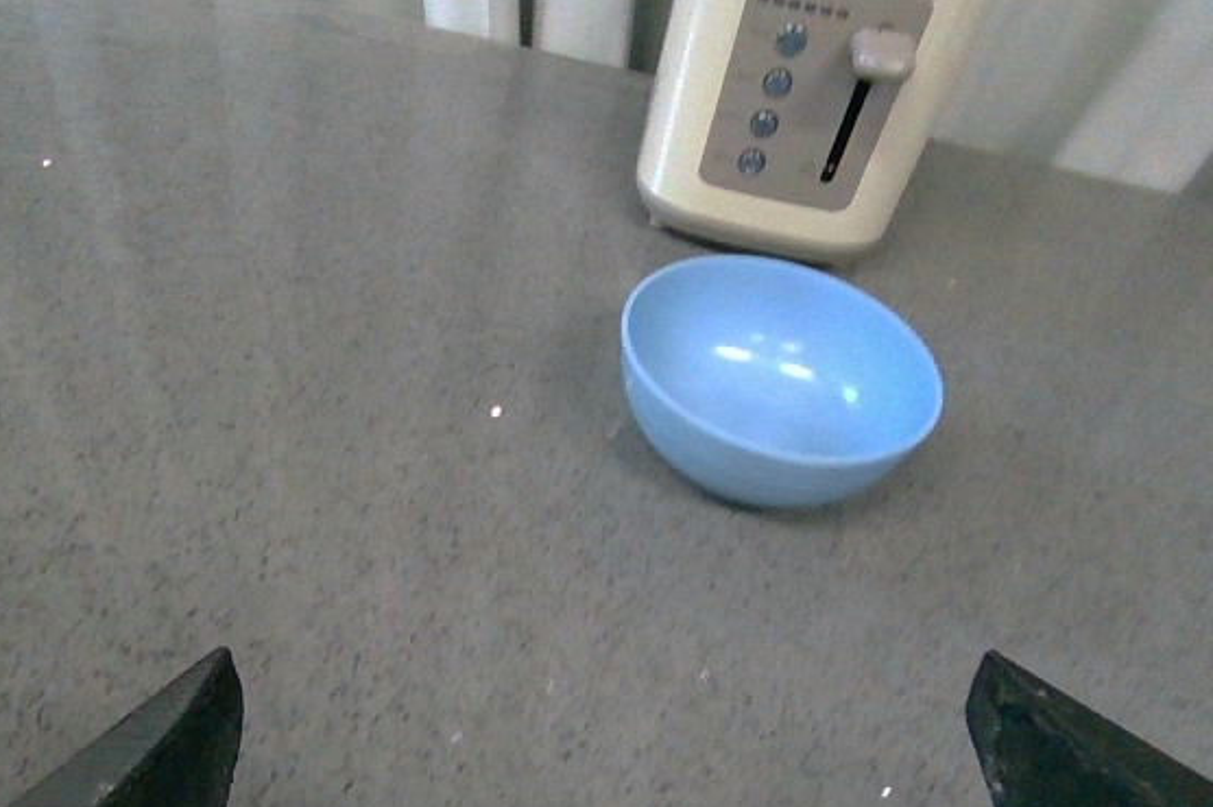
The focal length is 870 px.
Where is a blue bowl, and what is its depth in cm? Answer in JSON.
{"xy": [779, 387], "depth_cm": 40.7}
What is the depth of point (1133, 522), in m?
0.390
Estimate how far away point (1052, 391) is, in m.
0.457
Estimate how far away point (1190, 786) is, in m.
0.077
